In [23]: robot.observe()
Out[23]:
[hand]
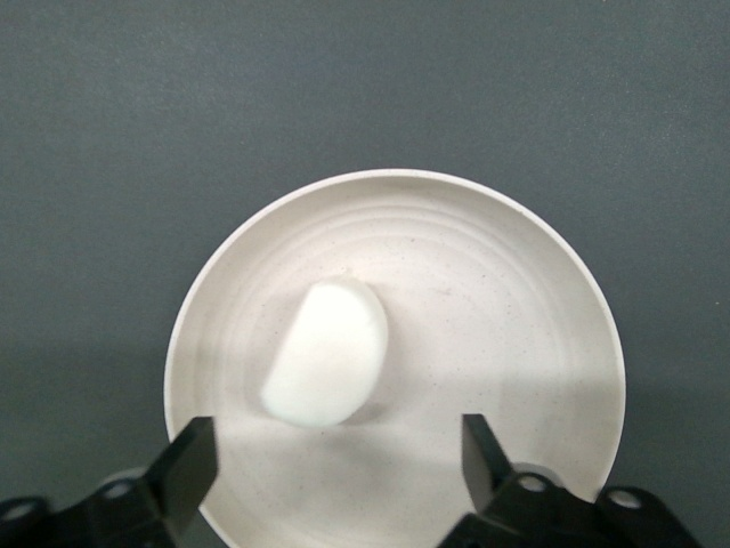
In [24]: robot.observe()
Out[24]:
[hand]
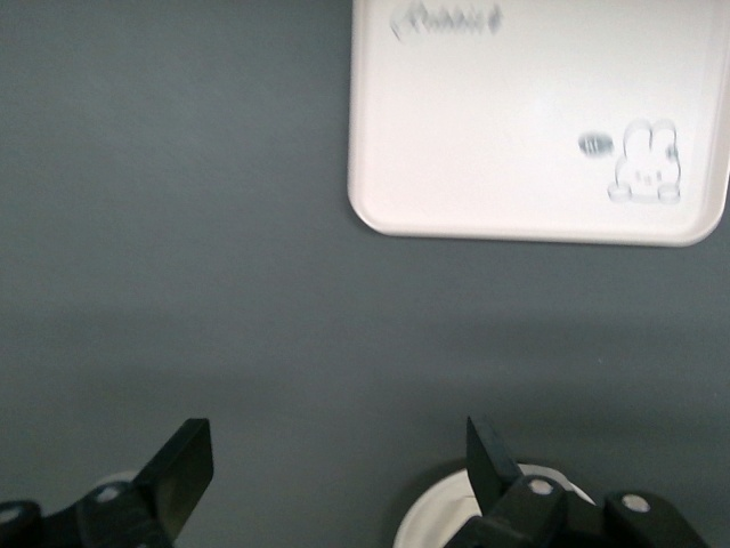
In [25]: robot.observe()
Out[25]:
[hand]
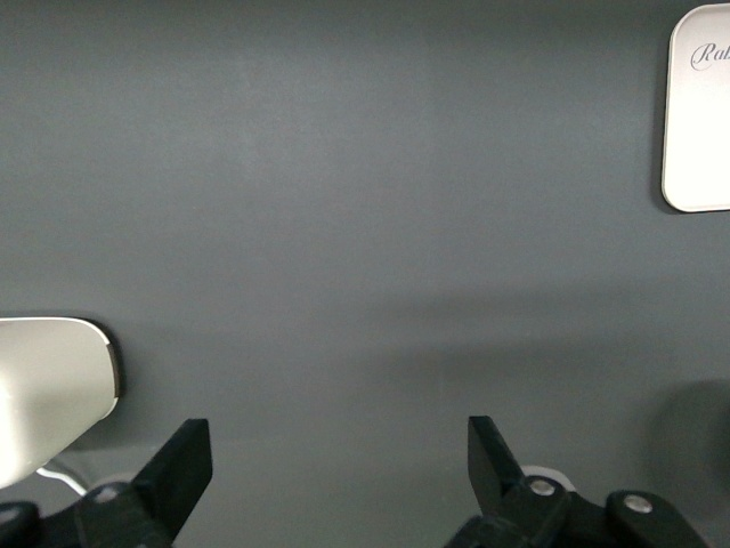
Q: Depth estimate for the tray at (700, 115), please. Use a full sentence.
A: From the viewpoint of this photo, the tray at (700, 115) is 0.500 metres away.
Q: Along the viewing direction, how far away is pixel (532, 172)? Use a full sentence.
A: In this image, the depth of pixel (532, 172) is roughly 0.512 metres.
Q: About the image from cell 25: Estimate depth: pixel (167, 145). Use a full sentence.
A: The distance between the lens and pixel (167, 145) is 0.505 metres.
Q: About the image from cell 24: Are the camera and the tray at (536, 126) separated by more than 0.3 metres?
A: yes
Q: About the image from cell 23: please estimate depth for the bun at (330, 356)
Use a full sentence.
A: In camera coordinates, the bun at (330, 356) has a depth of 0.204 metres.
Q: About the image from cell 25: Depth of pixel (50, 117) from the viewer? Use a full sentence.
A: Along the camera's viewing axis, pixel (50, 117) is 0.498 metres out.
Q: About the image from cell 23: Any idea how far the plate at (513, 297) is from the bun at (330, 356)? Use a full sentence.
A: The 3D distance between the plate at (513, 297) and the bun at (330, 356) comes to 0.089 metres.
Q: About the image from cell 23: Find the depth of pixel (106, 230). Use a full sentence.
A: Pixel (106, 230) is at a depth of 0.209 metres.
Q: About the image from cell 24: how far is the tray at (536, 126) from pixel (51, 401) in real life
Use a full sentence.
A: Pixel (51, 401) and the tray at (536, 126) are 0.508 metres apart.
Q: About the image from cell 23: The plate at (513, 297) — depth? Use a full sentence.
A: The distance from the camera to the plate at (513, 297) is 0.204 metres.
